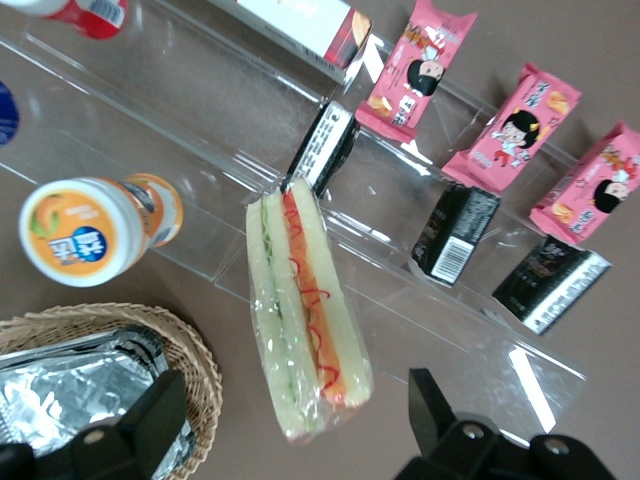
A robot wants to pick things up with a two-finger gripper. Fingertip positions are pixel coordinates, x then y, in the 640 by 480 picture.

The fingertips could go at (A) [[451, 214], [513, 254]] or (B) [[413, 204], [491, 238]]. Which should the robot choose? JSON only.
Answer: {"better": "B", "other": "finger_hits_object"}

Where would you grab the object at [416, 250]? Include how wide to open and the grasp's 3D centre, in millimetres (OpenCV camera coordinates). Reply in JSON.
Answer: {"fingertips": [[402, 216], [485, 254]], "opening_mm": 76, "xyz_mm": [98, -4, 312]}

